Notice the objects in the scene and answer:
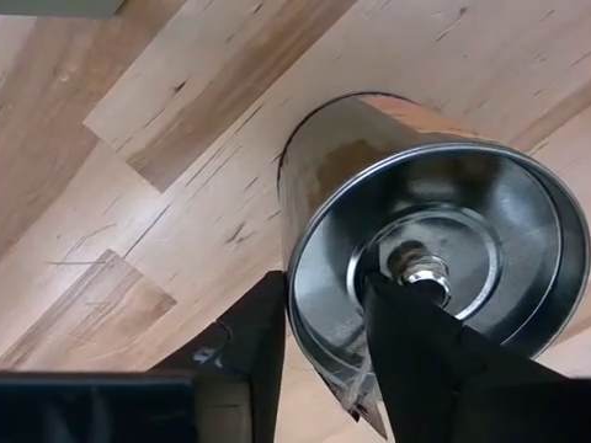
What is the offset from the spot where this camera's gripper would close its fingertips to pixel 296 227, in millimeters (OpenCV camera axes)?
(-7, -19, -13)

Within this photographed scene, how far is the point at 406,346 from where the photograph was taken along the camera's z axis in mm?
74

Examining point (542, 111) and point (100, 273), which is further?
point (100, 273)

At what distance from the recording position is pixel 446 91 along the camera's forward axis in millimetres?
147

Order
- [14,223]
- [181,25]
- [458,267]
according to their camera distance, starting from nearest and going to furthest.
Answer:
[458,267], [181,25], [14,223]

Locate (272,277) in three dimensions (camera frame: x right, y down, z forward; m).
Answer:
(-0.006, 0.014, 0.097)

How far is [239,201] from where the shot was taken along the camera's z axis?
16.7 cm

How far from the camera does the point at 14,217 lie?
17.1 cm

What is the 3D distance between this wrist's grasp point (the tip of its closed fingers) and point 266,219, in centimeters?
6.8

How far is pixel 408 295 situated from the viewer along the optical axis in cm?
8.6

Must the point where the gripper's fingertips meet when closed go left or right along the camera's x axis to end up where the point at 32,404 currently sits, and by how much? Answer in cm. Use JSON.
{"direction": "left", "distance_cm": 3.1}

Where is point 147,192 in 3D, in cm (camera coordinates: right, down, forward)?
(-6.2, -1.2, 16.6)

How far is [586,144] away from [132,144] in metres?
0.176

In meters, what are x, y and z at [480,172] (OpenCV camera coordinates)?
(0.044, -0.011, 0.095)

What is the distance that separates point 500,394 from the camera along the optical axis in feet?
0.157

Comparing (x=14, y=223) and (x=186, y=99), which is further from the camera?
(x=14, y=223)

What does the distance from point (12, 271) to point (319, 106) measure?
16.2 centimetres

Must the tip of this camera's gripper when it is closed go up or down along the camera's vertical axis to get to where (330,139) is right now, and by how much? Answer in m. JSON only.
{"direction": "up", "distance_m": 0.044}

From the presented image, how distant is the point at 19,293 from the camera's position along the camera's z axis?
0.190 meters

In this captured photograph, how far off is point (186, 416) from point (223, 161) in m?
0.132

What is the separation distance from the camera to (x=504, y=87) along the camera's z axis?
0.478 ft

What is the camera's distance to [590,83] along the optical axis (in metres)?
0.144

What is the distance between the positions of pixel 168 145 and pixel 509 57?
0.424ft

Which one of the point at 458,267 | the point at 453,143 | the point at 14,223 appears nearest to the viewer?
the point at 453,143

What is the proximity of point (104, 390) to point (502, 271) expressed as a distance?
10.2cm

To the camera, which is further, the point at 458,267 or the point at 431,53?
the point at 431,53
